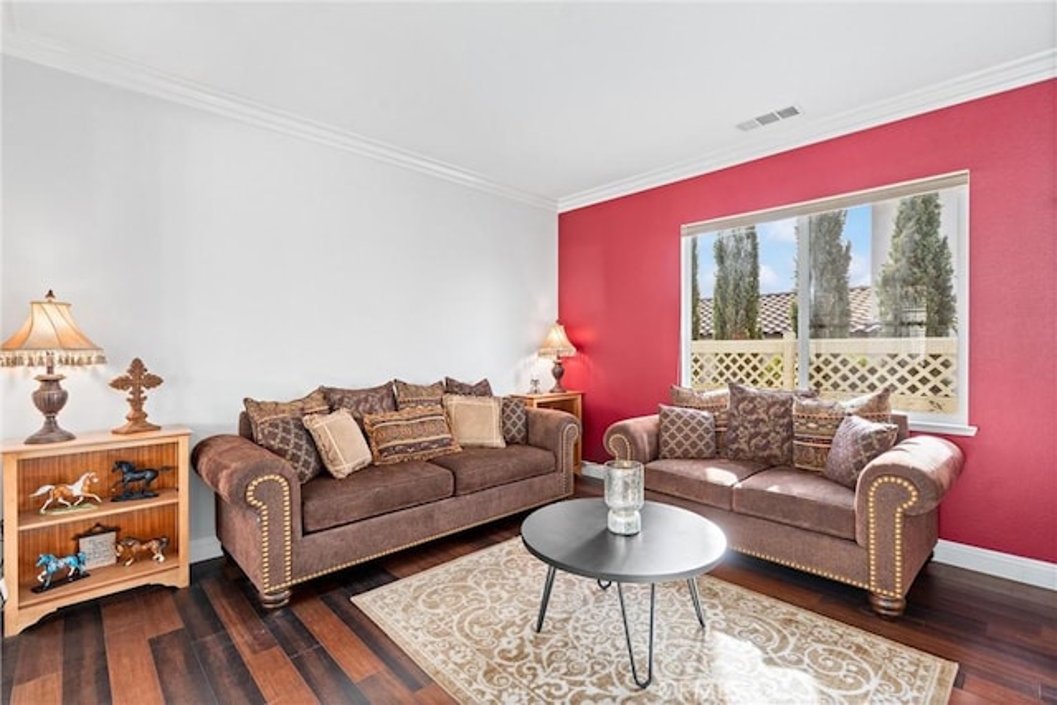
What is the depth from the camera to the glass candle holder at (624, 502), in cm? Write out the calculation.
Edges: (624, 459), (624, 536)
Actual size across the line of sight ≈ 32.5 cm
Apparent size = 536 - 459 = 77 px
Focal length ≈ 500 px
Depth = focal length × actual size / apparent size = 500 × 32.5 / 77 = 211.0 cm
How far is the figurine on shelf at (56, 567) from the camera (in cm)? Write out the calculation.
Edges: (36, 566), (85, 566)
Actual size across the line of sight ≈ 23.7 cm
Apparent size = 85 - 36 = 49 px
Depth = focal length × actual size / apparent size = 500 × 23.7 / 49 = 241.8 cm
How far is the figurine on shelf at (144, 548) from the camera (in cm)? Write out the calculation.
Edges: (115, 547), (167, 547)
Actual size across the line of sight ≈ 26.9 cm
Apparent size = 167 - 115 = 52 px
Depth = focal length × actual size / apparent size = 500 × 26.9 / 52 = 258.7 cm
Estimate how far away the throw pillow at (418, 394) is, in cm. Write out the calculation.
Edges: (393, 393), (444, 395)
Actual size across the line of sight ≈ 37.7 cm
Apparent size = √((444 - 393)² + (395 - 393)²) = 51 px
Depth = focal length × actual size / apparent size = 500 × 37.7 / 51 = 369.6 cm
